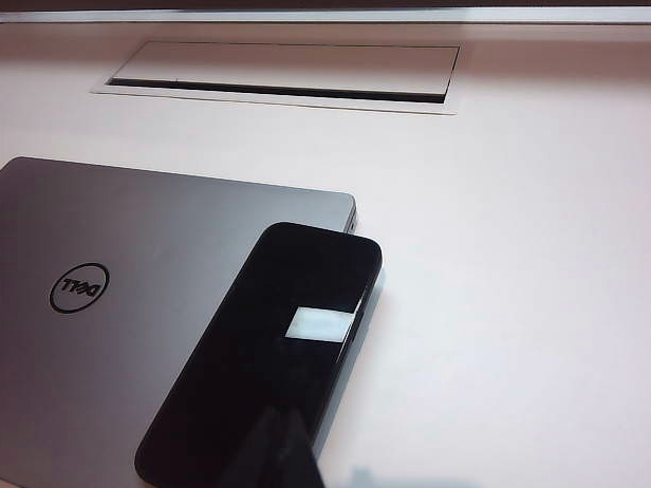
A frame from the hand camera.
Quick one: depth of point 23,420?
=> 26.7 centimetres.
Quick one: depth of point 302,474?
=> 8.0 centimetres.
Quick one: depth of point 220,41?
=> 56.7 centimetres.
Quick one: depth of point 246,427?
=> 23.4 centimetres.
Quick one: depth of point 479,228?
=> 33.0 centimetres.
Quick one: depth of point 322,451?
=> 25.1 centimetres.
